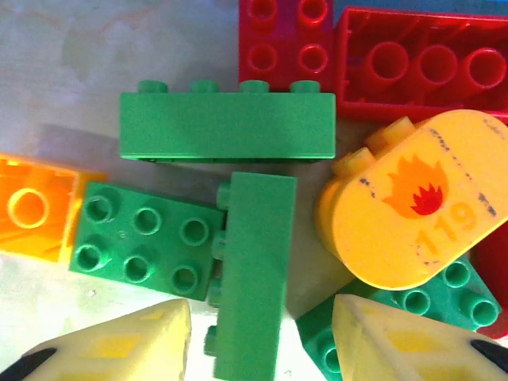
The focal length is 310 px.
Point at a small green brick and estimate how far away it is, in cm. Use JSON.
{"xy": [456, 298], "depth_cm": 10.2}
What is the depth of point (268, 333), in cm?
9.1
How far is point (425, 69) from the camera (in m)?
0.10
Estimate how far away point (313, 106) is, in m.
0.09
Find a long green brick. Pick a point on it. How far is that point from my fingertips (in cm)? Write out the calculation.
Where the fingertips would meet: pixel (262, 312), depth: about 9.3 cm
Long green brick: pixel (252, 246), depth: about 9.1 cm
Ahead = object depth - fingertip depth = 9.1 - 9.3 = -0.2 cm
Right of the fingertips: about -0.3 cm
Down from the fingertips: about -2.0 cm
Straight-line distance = sqrt(ahead^2 + right^2 + down^2) = sqrt((-0.2)^2 + (-0.3)^2 + (-2.0)^2) = 2.0 cm
